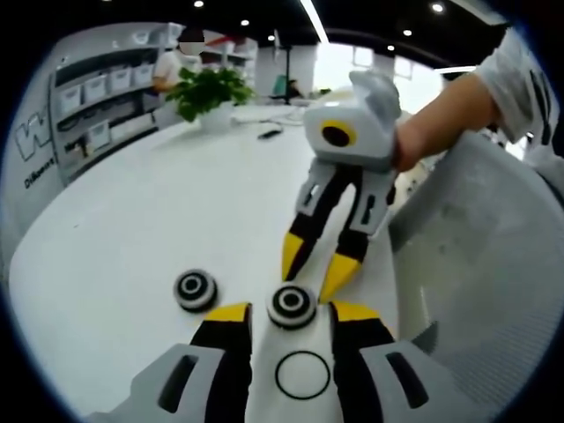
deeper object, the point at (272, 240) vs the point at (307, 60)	point at (307, 60)
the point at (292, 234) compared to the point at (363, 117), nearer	point at (363, 117)
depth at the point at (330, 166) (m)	0.18
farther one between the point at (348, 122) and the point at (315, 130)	point at (315, 130)
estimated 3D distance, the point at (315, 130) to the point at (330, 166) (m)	0.05
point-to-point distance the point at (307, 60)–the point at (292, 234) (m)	5.56
